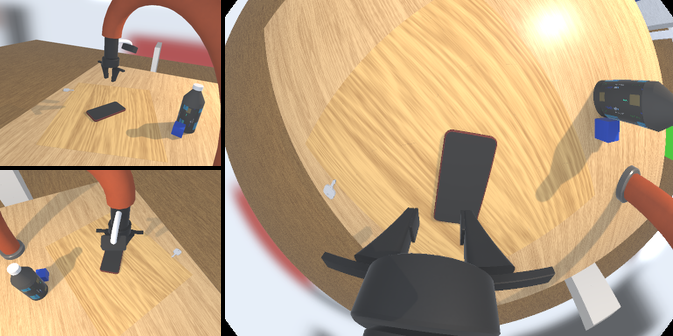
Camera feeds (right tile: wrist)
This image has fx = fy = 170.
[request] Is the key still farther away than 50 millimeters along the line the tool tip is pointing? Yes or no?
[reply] Yes
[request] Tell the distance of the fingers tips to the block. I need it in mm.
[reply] ~274 millimeters
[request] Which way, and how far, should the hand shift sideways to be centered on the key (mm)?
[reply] Left 218 millimeters
